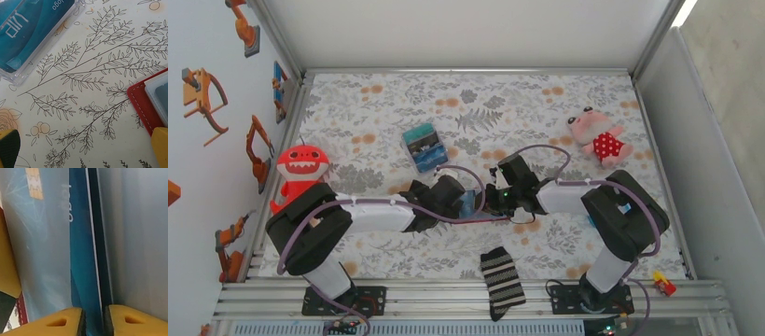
- depth at the gold chip located at <32, 178>: 0.097 m.
- measured depth of the teal card located at <82, 259>: 0.093 m.
- point <96, 264> distance from lens: 0.092 m.
- point <64, 212> camera range: 0.089 m.
